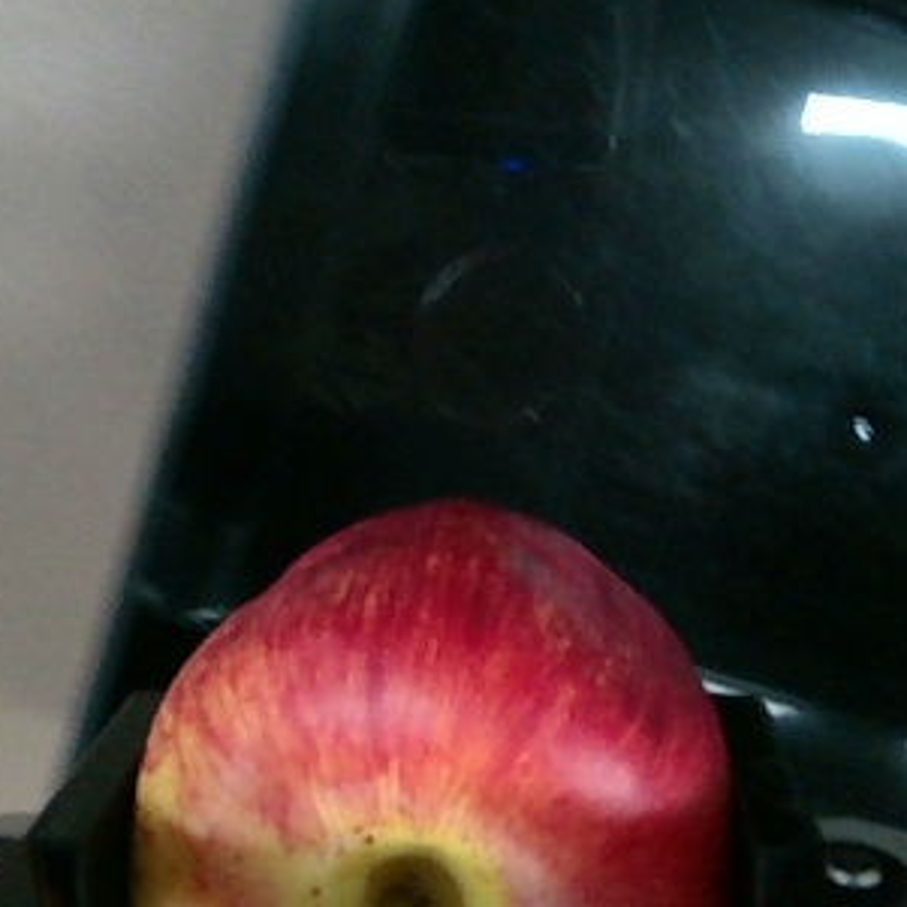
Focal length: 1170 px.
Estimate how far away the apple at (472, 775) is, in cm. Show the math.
Real size ≈ 6.4 cm
Endpoints: (140, 775), (730, 775)
Apparent size = 730 - 140 = 590 px
Depth = focal length * real size / apparent size = 1170 * 6.4 / 590 = 12.7 cm
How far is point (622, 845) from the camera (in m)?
0.117
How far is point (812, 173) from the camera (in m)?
0.304
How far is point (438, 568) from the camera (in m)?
0.133
